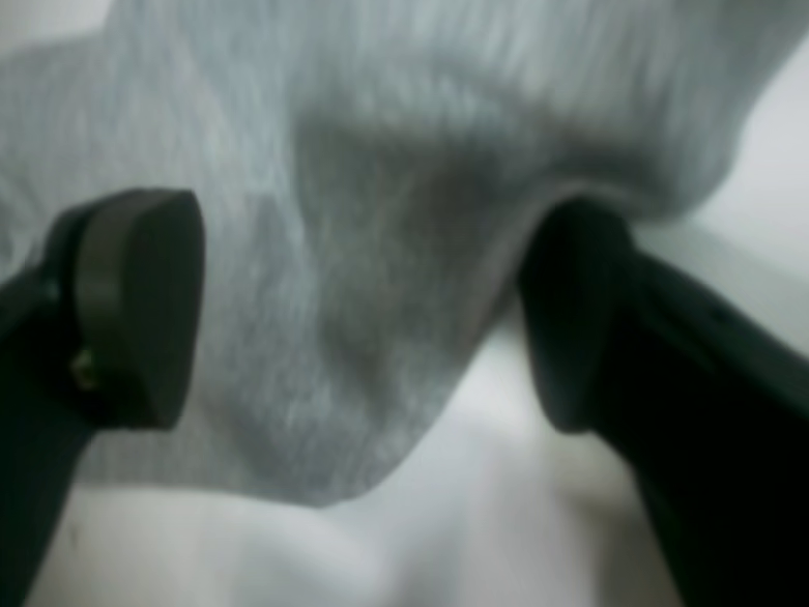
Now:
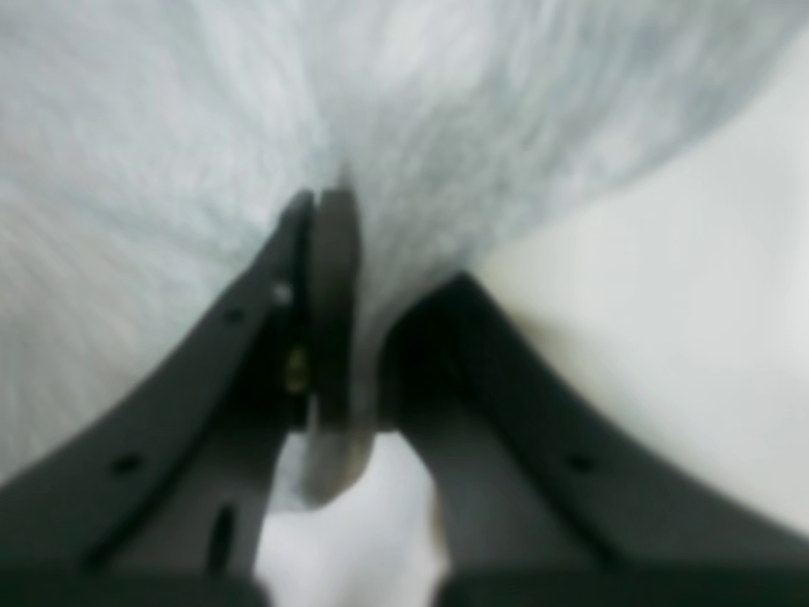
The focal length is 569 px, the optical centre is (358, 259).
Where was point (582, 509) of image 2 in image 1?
on the gripper
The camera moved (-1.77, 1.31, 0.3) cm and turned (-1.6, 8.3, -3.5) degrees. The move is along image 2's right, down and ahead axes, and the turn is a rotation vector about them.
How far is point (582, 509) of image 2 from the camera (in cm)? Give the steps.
In image 1: it moves with the camera, so can't triangulate
Estimated depth ~ 5.2 cm
